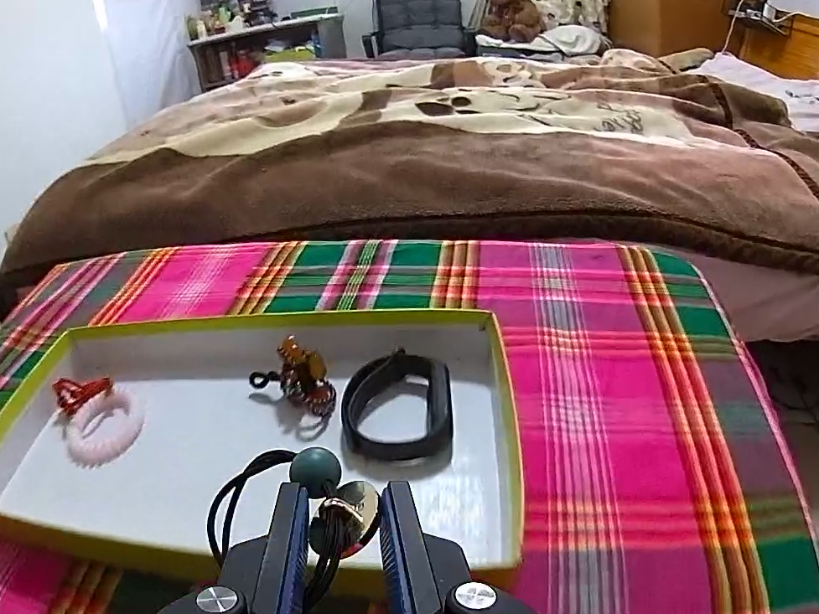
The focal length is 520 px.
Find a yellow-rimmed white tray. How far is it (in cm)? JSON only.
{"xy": [131, 512], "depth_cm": 23.6}
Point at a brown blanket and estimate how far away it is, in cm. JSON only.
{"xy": [629, 149], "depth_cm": 70.9}
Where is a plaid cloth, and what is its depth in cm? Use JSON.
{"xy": [661, 489], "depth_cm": 20.1}
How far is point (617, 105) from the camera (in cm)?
88.3
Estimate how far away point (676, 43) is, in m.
1.415
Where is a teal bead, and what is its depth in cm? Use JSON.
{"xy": [317, 471], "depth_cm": 12.8}
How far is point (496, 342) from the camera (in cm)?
25.5
